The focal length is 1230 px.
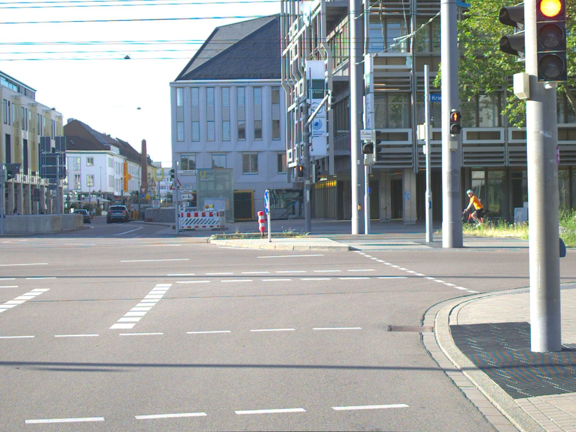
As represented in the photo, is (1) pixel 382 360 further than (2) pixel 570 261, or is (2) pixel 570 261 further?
(2) pixel 570 261

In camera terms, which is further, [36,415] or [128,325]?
[128,325]

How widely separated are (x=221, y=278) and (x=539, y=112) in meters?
54.8

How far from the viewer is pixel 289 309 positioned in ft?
51.9

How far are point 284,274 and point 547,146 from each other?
46574 mm

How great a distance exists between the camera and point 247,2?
113 feet

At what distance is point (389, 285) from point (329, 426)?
38.2ft

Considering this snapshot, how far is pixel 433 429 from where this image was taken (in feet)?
26.2

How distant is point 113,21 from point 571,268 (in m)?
18.3

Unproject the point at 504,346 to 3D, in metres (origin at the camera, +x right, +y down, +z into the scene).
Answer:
(2.08, 1.25, 11.85)

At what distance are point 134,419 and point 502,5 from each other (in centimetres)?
5101

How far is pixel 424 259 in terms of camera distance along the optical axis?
25.4 meters

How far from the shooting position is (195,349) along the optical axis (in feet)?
39.2

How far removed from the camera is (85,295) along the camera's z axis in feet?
60.0

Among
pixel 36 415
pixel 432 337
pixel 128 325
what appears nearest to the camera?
pixel 36 415

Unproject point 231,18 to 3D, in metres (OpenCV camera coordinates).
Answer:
(-1.70, -5.93, 37.21)

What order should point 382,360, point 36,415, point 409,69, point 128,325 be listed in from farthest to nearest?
1. point 409,69
2. point 128,325
3. point 382,360
4. point 36,415

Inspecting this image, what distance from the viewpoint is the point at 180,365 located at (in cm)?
1089

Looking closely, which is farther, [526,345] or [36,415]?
[526,345]

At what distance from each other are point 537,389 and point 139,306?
8109mm

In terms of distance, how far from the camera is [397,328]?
1374cm

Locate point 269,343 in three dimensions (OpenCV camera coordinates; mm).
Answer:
(-186, 1269, 12307)

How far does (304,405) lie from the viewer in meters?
8.78
